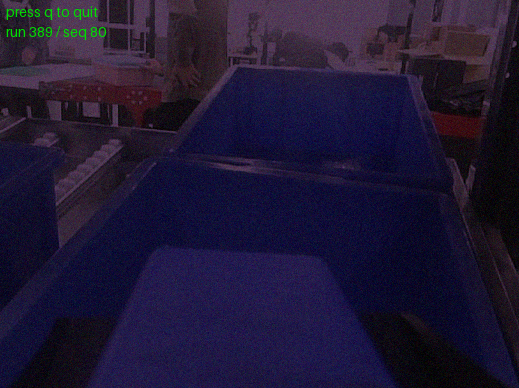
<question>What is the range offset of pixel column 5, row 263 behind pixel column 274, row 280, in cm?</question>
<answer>48.1cm</answer>
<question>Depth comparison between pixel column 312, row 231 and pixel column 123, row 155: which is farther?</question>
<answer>pixel column 123, row 155</answer>
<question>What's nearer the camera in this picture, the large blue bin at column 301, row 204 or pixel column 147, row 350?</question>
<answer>pixel column 147, row 350</answer>
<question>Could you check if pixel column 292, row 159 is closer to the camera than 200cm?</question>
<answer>yes</answer>
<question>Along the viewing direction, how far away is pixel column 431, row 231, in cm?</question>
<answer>59.3cm</answer>
